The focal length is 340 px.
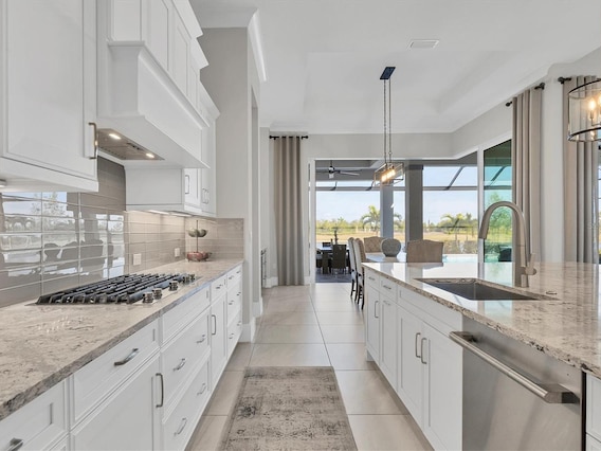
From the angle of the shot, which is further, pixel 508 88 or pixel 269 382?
pixel 508 88

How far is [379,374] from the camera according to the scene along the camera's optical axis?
2834 mm

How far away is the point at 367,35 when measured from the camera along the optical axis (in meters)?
3.71

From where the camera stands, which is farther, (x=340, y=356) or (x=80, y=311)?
(x=340, y=356)

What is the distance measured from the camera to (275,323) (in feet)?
14.1

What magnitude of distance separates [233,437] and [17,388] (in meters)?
1.58

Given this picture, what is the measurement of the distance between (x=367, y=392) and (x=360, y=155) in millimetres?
5753

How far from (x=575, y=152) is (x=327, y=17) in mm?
3439

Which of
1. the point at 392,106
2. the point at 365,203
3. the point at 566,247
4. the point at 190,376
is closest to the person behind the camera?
the point at 190,376

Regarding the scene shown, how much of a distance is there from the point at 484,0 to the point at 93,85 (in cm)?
346

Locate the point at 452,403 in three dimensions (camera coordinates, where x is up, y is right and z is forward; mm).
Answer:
(-761, 646, 1484)

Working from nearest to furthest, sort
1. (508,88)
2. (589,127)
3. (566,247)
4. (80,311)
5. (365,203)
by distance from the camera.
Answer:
(80,311), (589,127), (566,247), (508,88), (365,203)

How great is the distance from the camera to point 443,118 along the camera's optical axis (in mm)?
6957

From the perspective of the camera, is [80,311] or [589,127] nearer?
[80,311]

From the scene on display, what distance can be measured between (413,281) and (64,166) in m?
1.83

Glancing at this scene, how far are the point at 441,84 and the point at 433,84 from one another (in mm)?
161

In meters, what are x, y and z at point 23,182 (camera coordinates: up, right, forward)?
(0.16, -1.01, 1.20)

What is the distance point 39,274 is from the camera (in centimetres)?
155

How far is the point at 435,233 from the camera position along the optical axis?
30.4ft

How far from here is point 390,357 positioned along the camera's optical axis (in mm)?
2332

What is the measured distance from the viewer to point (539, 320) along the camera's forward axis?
45.8 inches

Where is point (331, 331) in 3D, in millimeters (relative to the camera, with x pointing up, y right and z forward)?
(-1237, 357, 3985)

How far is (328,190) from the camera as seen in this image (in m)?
11.1
